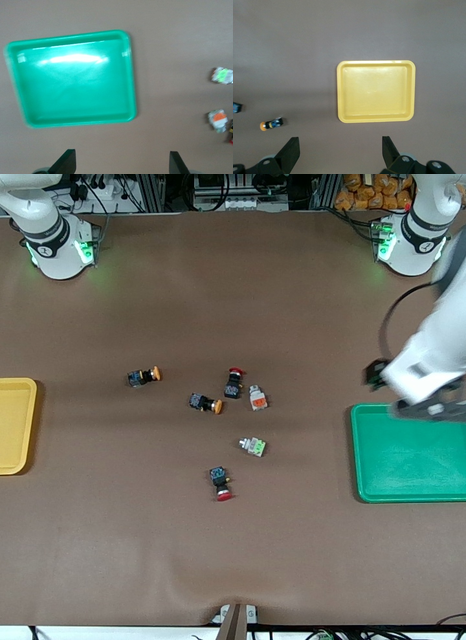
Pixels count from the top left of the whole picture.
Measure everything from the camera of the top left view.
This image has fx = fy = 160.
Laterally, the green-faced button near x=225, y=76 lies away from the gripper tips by 0.253 m right.
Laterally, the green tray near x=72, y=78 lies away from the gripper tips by 0.165 m left.
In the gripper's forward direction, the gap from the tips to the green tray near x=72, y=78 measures 0.303 m.
